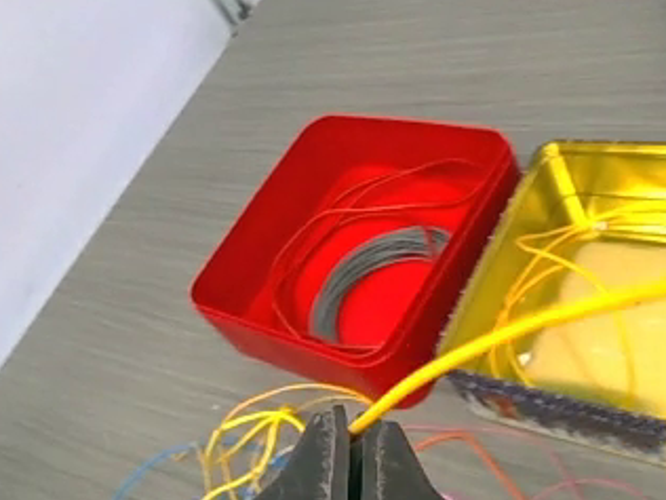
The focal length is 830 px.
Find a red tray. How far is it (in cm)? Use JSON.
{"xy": [437, 186], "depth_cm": 60.7}
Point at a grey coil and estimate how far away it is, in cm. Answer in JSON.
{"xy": [407, 243], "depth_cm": 58.0}
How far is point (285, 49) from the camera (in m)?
0.823
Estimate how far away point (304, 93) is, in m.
0.761
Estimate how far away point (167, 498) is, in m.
0.560
